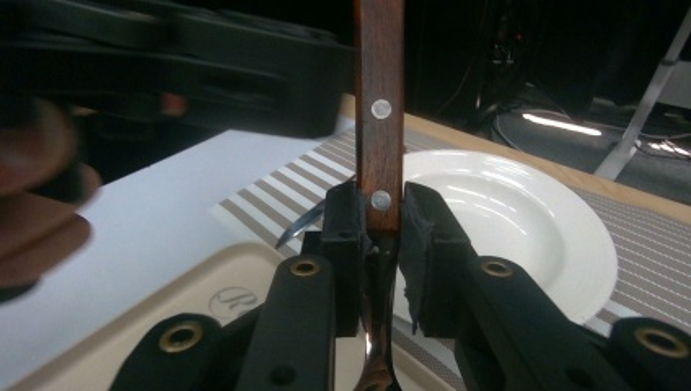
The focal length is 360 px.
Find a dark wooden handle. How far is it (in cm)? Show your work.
Position in the image: (372, 131)
Edges: (356, 118), (401, 118)
Size in the image = 401 − 356 = 45 px
Real size ≈ 1.1 cm
Distance from the camera = focal length × real size ÷ size in the image = 360 × 1.1 ÷ 45 = 8.8 cm
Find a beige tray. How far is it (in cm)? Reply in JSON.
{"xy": [222, 289], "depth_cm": 28.8}
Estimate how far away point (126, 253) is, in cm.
33.1
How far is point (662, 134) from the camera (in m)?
1.54
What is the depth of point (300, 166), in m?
0.42
